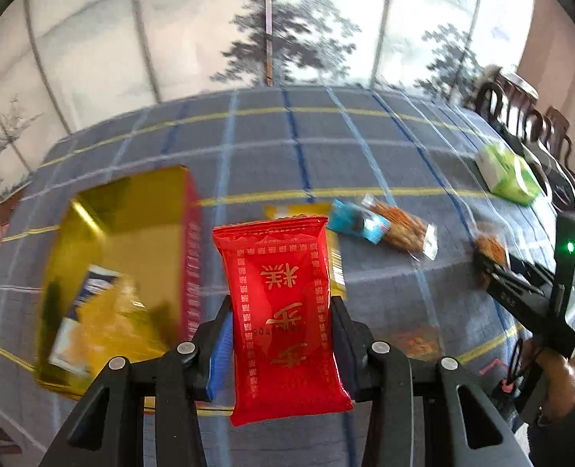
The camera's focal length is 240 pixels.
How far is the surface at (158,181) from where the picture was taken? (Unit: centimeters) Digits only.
24.0
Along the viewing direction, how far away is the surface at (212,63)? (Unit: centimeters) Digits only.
72.5
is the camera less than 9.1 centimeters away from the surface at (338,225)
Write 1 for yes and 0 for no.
0
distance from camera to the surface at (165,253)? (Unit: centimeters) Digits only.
22.7
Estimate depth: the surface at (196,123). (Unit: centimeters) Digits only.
37.1
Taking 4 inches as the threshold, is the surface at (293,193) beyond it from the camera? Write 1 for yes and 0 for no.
1
